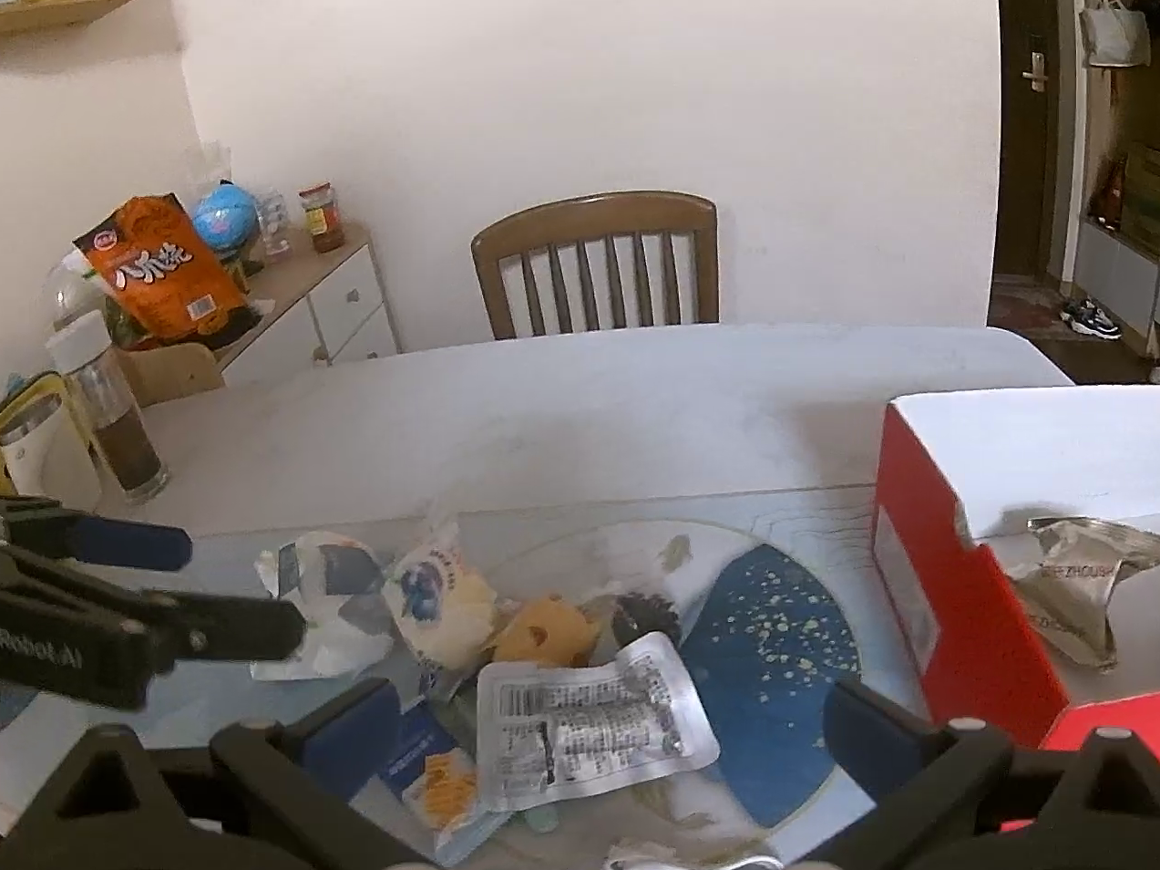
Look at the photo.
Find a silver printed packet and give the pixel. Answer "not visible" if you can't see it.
(594, 717)

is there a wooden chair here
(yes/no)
yes

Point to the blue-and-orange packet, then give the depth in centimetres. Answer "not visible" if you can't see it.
(430, 767), 31.1cm

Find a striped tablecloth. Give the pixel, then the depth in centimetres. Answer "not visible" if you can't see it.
not visible

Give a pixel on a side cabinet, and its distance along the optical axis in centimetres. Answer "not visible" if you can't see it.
(302, 306), 99.7cm

